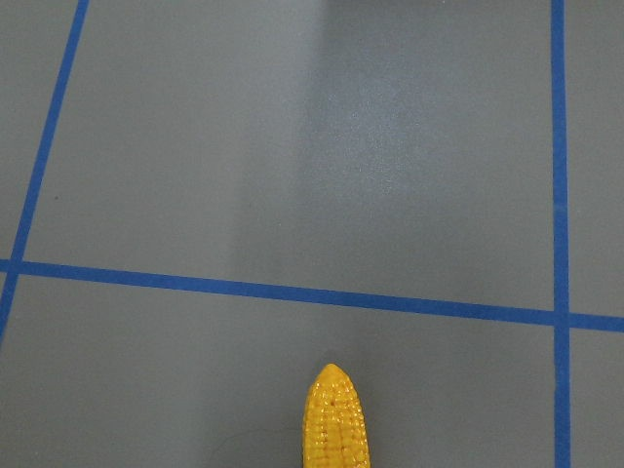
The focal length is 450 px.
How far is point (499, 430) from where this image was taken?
0.969 feet

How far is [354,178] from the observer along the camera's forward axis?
33.8 cm

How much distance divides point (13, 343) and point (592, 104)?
466mm

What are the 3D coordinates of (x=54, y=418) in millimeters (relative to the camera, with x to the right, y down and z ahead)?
(-183, 132, 317)

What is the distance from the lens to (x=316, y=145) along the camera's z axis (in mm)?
346

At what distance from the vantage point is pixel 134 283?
33.4cm

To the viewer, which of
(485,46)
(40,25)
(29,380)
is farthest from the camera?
(40,25)

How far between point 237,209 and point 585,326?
0.845ft

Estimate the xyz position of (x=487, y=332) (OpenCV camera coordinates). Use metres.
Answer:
(0.121, 0.069, 0.308)

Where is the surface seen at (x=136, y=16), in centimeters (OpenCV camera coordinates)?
(-15.0, -18.5, 38.3)

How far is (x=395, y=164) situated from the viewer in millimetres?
338

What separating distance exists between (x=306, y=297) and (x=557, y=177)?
0.20 m

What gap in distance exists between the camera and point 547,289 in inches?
12.27

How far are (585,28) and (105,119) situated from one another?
1.270 ft

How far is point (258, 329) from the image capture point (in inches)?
12.60

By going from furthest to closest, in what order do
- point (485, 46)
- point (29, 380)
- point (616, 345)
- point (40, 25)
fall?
point (40, 25) > point (485, 46) > point (29, 380) > point (616, 345)

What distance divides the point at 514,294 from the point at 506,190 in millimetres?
76

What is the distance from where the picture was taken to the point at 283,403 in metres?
0.31

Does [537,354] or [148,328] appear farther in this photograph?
[148,328]

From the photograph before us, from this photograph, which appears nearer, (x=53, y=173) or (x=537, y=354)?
(x=537, y=354)

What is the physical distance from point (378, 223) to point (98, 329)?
218mm

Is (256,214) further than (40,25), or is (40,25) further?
(40,25)

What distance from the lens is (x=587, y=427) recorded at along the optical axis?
0.29 meters
